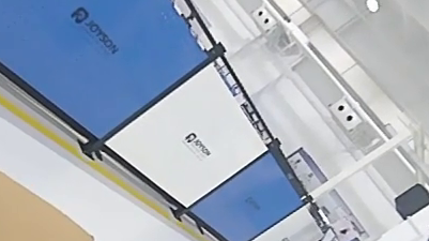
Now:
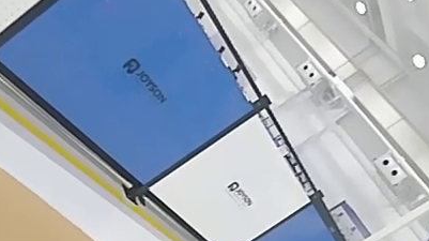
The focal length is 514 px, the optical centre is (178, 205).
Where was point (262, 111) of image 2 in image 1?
[217, 60]
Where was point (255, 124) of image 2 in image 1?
[210, 73]
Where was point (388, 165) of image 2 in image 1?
[344, 111]
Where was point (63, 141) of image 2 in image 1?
[14, 98]
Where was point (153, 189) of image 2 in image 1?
[109, 143]
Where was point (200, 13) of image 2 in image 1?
out of view
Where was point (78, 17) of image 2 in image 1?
out of view
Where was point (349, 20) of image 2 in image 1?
out of view
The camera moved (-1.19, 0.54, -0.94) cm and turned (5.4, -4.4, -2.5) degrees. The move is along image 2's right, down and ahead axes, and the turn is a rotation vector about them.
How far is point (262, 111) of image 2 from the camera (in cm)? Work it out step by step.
Same point in image 1: (217, 60)
Lens distortion: small
With the camera's turn undone = (217, 60) rotated by (-5.4, 4.4, 2.5) degrees = (261, 113)
Parallax in y = 113 - 111 = 2 px, too small to triangulate
Depth ≈ 359.9 cm
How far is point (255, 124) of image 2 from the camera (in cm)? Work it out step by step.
Same point in image 1: (210, 73)
Lens distortion: small
With the camera's turn undone = (210, 73) rotated by (-5.4, 4.4, 2.5) degrees = (254, 125)
Parallax in x = 254 - 255 = -1 px, too small to triangulate
Depth ≈ 366.5 cm
